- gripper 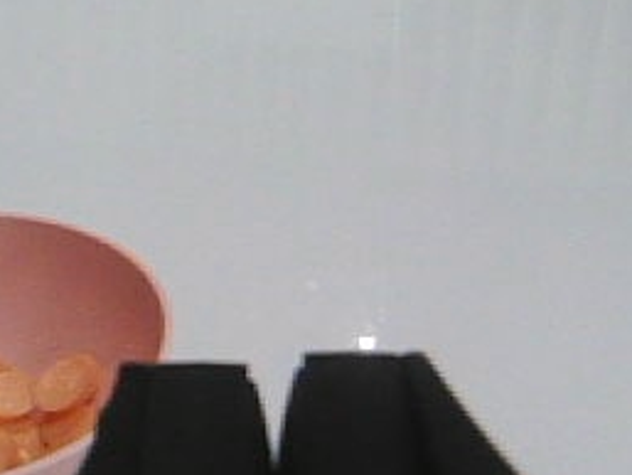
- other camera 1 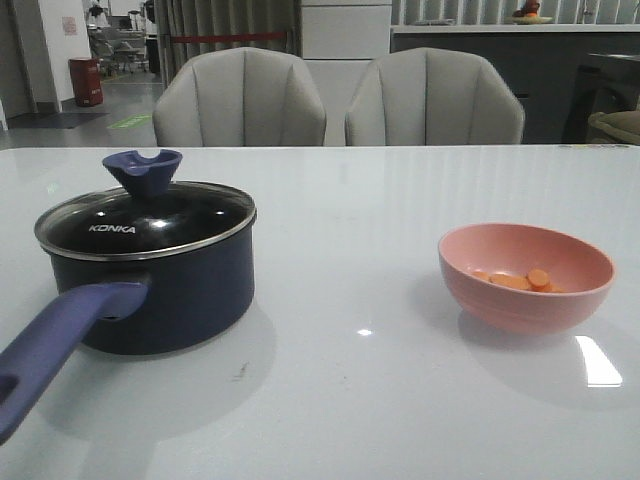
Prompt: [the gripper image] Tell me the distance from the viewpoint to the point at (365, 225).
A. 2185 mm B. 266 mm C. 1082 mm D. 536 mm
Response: D. 536 mm

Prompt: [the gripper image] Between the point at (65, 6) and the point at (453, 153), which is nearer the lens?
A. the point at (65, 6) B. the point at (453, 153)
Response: B. the point at (453, 153)

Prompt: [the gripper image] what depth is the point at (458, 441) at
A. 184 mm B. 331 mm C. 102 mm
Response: C. 102 mm

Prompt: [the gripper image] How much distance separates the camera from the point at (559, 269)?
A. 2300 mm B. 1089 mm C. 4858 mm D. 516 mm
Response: D. 516 mm

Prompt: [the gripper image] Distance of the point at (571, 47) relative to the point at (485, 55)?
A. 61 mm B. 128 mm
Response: A. 61 mm

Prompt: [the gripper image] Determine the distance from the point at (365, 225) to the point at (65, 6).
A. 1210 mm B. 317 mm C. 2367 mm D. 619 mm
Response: B. 317 mm

